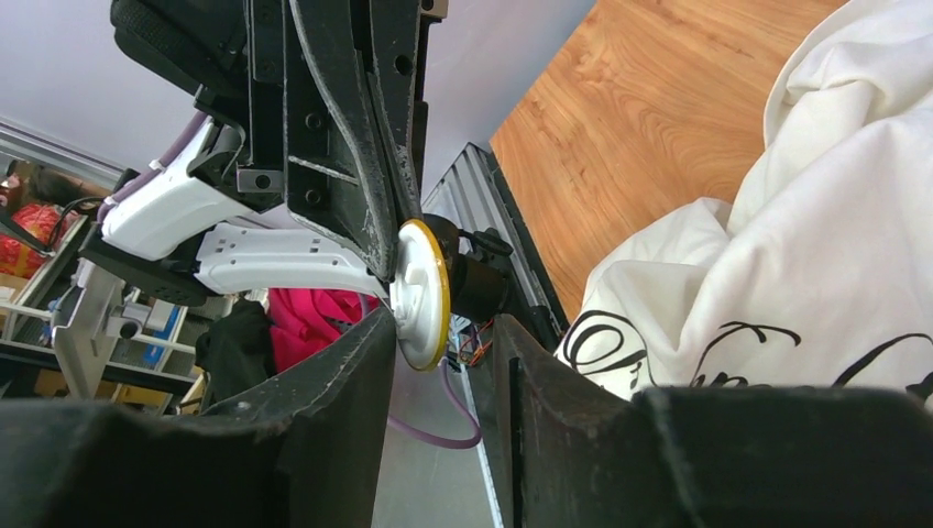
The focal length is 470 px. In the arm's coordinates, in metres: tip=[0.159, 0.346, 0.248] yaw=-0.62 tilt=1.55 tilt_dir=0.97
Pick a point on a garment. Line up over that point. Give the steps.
Garment: pixel (766, 290)
Where the gripper would land: (442, 318)
Offset right in the image ≈ 0.061 m
Offset up in the image ≈ 0.021 m
Image right, in the arm's axes = (cos(yaw), sin(yaw)) = (cos(-0.62), sin(-0.62)) = (0.814, -0.581)
Image up, in the arm's axes = (-sin(yaw), cos(yaw)) = (0.581, 0.814)
Move = offset right × image right + offset up × image up = 0.061 × (0.814, -0.581) + 0.021 × (0.581, 0.814) = (0.062, -0.018) m
Target = tip + move = (0.159, 0.346) + (0.062, -0.018) = (0.221, 0.328) m
Distance to move = √(0.062² + (-0.018)²) = 0.065 m
Lined up already (within 0.02 m)? 0.065 ≥ 0.02, so no
